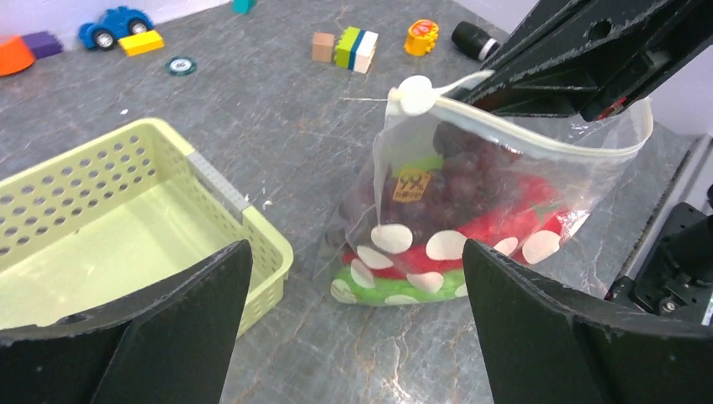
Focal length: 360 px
For the fingers to line up with the bag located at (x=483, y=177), the hand should shift 6.7 cm right.
From the viewpoint of this photo, the bag is 19.2 cm away.
